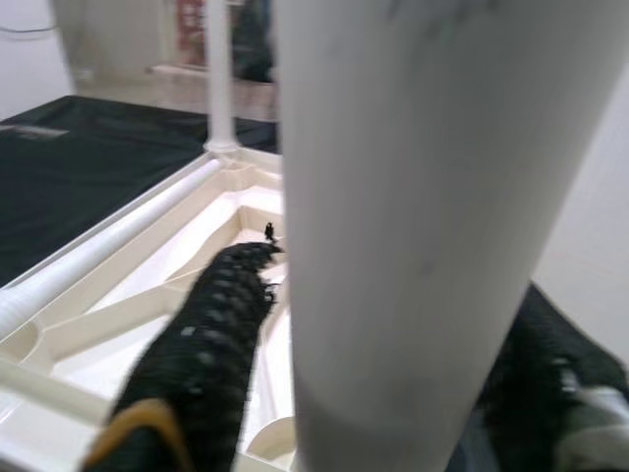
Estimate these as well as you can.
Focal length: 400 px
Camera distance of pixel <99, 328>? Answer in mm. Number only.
362

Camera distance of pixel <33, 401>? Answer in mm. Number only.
298

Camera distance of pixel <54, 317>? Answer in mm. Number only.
366

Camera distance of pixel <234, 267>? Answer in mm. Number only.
81

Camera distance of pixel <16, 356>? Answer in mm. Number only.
326

